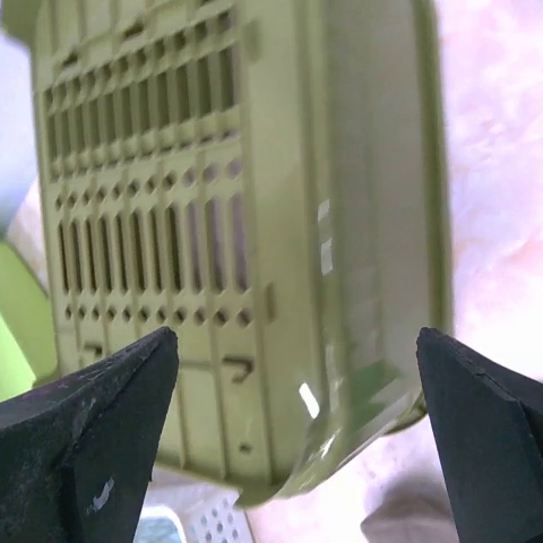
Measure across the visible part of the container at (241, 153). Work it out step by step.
Real size: about 28.7 cm
Edges: (48, 257), (447, 235)
Apparent size = sqrt((447 - 48)^2 + (257 - 235)^2) = 400 px
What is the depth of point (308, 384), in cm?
21.3
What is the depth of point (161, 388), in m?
0.130
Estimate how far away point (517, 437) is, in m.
0.081
